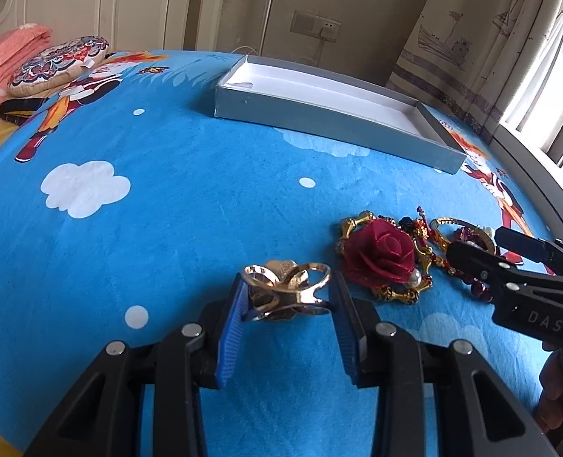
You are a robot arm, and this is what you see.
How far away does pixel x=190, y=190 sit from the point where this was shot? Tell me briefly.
Close to 171mm.
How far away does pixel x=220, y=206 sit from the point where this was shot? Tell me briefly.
Close to 167mm.
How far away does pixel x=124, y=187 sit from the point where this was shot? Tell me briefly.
Close to 160mm.
